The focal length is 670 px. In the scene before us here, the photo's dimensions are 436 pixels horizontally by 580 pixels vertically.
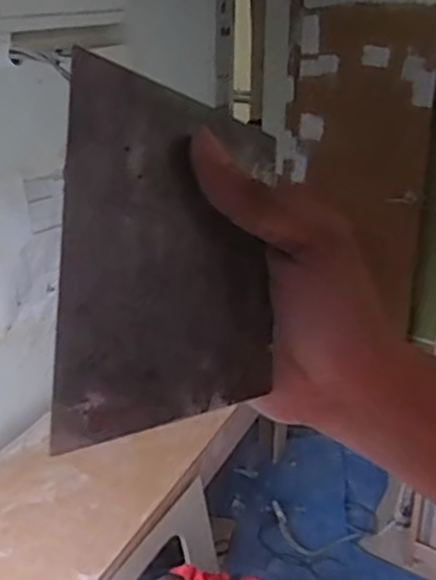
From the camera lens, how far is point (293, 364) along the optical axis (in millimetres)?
285

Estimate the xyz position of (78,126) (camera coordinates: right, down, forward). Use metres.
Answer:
(-0.051, -0.060, 0.236)

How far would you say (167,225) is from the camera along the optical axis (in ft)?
0.852

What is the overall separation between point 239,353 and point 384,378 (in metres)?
0.064

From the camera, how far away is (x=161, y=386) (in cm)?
25.8

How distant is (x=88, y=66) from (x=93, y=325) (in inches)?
3.74

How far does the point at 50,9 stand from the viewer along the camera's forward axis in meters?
1.995

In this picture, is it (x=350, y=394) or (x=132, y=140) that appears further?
(x=350, y=394)

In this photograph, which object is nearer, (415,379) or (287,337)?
(287,337)

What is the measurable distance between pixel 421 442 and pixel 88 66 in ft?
0.741

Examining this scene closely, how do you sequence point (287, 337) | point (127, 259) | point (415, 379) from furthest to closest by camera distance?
1. point (415, 379)
2. point (287, 337)
3. point (127, 259)

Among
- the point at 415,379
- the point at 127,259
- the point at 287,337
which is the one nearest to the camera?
the point at 127,259

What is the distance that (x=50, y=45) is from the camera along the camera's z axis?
200.8 cm

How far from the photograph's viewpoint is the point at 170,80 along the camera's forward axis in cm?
265.9

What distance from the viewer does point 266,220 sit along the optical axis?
0.848 feet

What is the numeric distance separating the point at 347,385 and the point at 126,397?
0.093 metres

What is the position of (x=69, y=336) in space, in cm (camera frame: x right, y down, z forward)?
(-5.3, 1.6, 23.7)

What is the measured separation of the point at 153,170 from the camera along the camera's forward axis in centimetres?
25.7

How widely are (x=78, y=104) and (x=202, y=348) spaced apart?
106 mm

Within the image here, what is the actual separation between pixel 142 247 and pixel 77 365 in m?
0.050

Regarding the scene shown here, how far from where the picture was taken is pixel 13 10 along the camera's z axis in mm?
1926

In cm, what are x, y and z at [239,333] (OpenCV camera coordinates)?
(0.8, 1.7, 28.1)
